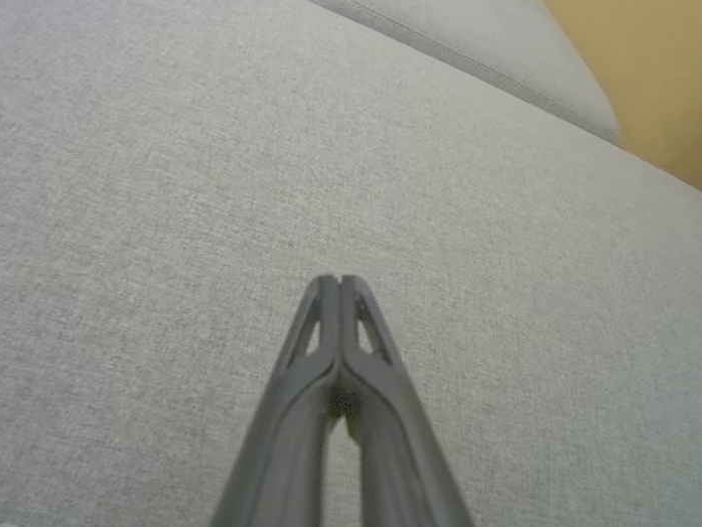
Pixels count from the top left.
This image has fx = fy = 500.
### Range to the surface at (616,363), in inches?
11.4 in

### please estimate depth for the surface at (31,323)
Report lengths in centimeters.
17.2 cm

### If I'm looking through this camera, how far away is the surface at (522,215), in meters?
0.332 m

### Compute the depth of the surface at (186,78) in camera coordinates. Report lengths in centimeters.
27.5 cm

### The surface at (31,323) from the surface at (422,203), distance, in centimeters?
20.5 cm

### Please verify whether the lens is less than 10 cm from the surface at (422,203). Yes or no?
no

